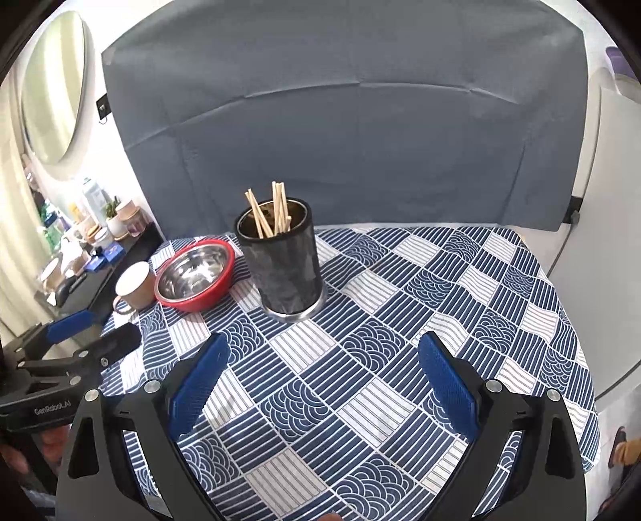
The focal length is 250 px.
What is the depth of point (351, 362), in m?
0.324
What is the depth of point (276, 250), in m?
0.296
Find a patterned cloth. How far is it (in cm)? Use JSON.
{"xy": [323, 414], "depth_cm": 27.4}
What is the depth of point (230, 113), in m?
0.385
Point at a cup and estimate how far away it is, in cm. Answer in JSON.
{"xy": [283, 266], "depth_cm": 31.5}
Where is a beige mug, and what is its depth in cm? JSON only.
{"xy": [134, 286], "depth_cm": 39.8}
